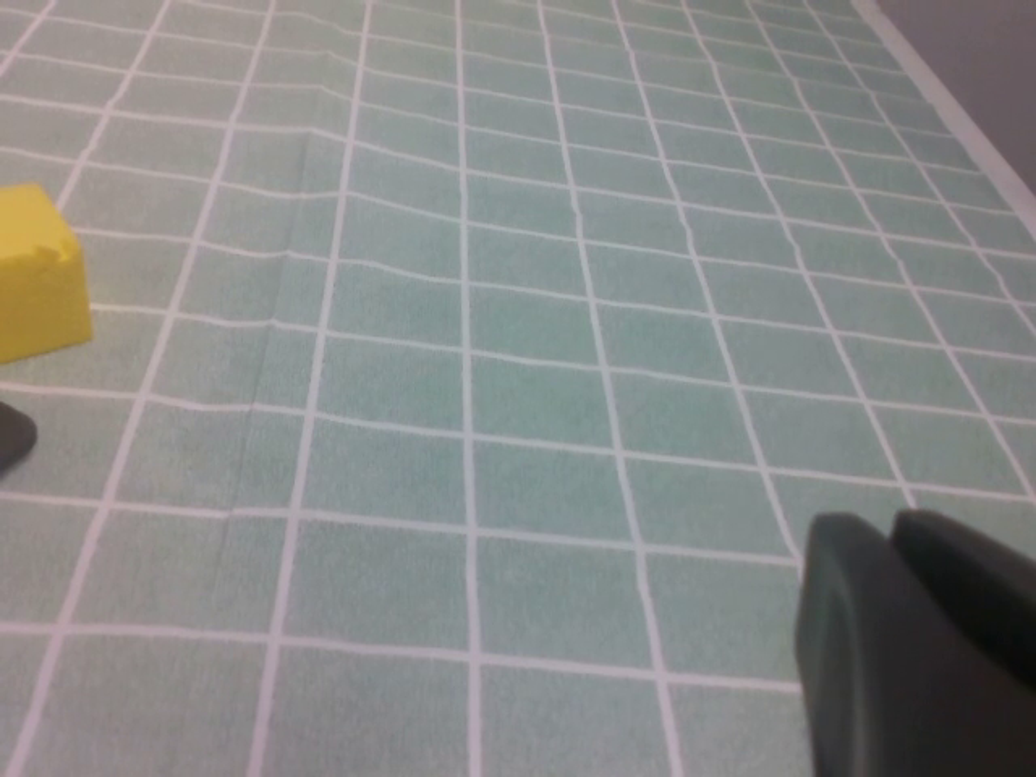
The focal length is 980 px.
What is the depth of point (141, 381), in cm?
31.2
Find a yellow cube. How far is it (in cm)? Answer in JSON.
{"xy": [33, 269], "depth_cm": 29.1}
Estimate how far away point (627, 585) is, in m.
0.29
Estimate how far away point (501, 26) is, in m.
0.58
